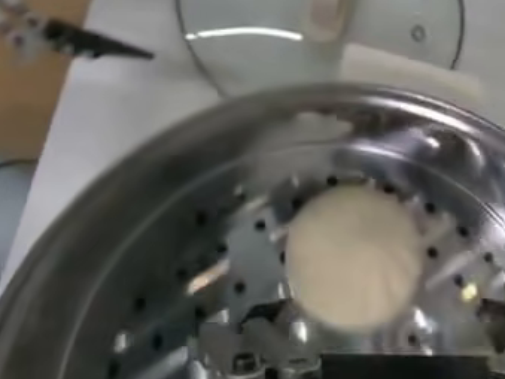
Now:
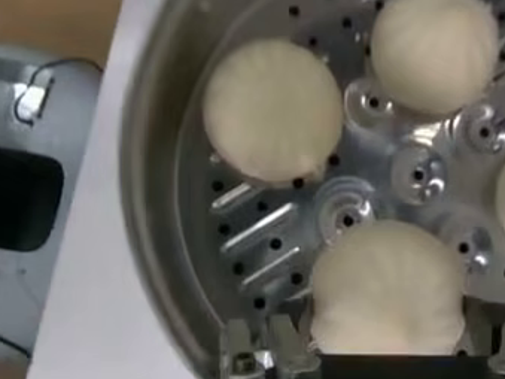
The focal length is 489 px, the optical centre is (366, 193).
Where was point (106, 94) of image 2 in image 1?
[26, 244]
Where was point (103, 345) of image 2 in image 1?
out of view
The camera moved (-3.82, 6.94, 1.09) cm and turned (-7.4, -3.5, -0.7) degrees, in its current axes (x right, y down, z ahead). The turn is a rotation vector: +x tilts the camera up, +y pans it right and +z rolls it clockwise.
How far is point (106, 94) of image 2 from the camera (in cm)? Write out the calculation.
Match in image 1: (26, 244)
Lens distortion: small
Corrected for the turn = (26, 244) rotated by (7.4, 3.5, 0.7) degrees = (70, 176)
Parallax in y = 176 - 94 = 82 px
Pixels from centre = 176 - 193 = -17 px
Depth = (focal length * move down - pixels from centre * move ahead) / parallax = (489 * 6.94 - (-17) * 1.09) / 82 = (3393.66 - (-18.53)) / 82 = 3412.19 / 82 = 41.6 cm
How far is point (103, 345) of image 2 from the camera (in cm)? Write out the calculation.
Match in image 1: out of view, so can't triangulate
Estimated depth: about 38.6 cm
